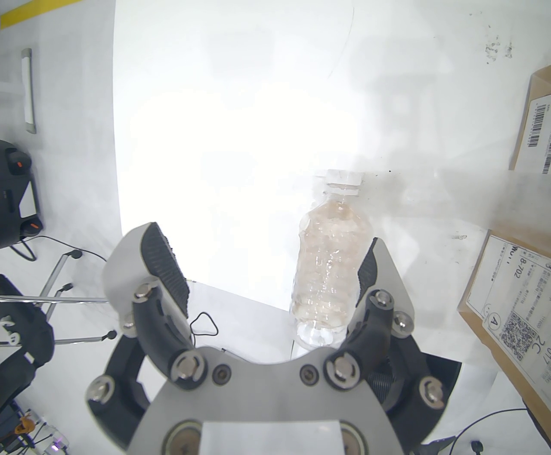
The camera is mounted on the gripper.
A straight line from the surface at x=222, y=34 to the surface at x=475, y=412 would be 1068 mm long.
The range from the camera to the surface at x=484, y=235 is 186 mm.
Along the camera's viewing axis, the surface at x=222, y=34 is 200 mm out.
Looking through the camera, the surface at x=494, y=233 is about 176 mm away.
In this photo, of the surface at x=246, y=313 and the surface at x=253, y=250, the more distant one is the surface at x=246, y=313.
